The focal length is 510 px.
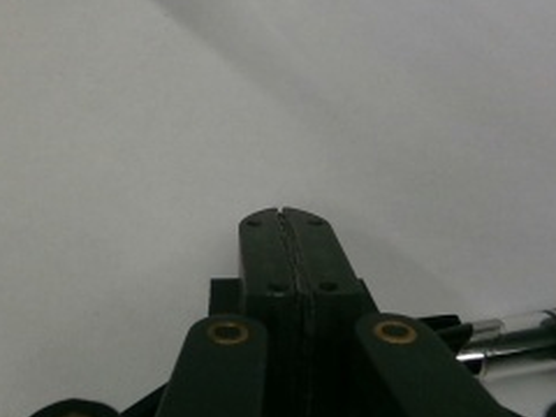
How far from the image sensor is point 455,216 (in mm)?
120

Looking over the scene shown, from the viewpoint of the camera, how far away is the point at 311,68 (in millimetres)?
137

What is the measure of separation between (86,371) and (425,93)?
0.106 metres

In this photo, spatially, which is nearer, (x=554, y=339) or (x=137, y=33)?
(x=554, y=339)

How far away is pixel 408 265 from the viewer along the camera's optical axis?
11.5 centimetres

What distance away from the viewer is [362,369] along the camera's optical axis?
69mm

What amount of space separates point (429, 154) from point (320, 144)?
0.087 ft

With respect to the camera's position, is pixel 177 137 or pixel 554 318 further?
pixel 177 137

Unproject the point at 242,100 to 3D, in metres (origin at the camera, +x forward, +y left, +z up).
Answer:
(0.132, 0.010, 0.028)

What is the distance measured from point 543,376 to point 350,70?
0.085 meters

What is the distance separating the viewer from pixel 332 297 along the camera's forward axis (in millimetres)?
76

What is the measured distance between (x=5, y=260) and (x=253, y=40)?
86mm

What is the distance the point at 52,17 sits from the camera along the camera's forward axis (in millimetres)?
141

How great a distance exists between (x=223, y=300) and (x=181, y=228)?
37mm

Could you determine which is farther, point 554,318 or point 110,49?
point 110,49

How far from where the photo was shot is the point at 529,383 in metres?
0.106

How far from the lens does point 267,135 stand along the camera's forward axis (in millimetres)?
128

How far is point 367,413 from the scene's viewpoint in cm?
6.9

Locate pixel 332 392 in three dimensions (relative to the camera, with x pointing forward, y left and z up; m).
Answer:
(0.078, -0.008, -0.029)

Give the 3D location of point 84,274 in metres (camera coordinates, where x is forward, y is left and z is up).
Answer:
(0.111, 0.044, -0.015)

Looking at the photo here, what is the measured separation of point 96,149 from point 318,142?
5.6 cm
